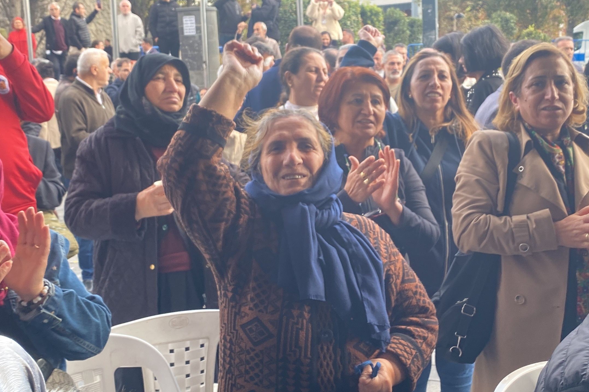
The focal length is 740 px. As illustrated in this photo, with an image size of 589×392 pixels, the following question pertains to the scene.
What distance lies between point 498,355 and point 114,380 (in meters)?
1.47

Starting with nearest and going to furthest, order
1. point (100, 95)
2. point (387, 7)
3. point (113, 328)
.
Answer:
point (113, 328)
point (100, 95)
point (387, 7)

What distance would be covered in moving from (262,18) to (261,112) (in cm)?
1119

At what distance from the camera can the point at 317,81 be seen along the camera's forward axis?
4209 millimetres

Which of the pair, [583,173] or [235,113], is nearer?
[235,113]

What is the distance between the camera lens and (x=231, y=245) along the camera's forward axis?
2.23 meters

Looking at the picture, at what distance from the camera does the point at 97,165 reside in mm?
3236

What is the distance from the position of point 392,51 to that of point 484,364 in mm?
4906

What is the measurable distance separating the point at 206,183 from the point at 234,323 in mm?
432

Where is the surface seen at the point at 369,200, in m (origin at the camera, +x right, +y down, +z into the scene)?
(0.32, 0.02, 3.15)

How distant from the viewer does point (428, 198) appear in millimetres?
3535

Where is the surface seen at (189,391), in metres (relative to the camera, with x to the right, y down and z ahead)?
(-0.41, 0.75, 2.86)

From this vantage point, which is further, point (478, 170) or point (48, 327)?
point (478, 170)

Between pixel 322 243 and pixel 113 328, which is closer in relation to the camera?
pixel 322 243

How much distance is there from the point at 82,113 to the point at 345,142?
3606 mm

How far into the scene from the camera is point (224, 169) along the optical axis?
2.23 meters

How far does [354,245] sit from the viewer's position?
2.32m

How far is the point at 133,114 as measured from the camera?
3.31 metres

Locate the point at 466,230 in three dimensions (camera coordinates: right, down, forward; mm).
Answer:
(676, 135, 2899)

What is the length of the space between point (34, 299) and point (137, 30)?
14.9 metres

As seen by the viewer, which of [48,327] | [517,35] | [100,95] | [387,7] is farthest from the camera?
[387,7]

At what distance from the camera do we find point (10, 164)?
11.3ft

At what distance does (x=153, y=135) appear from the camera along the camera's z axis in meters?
3.32
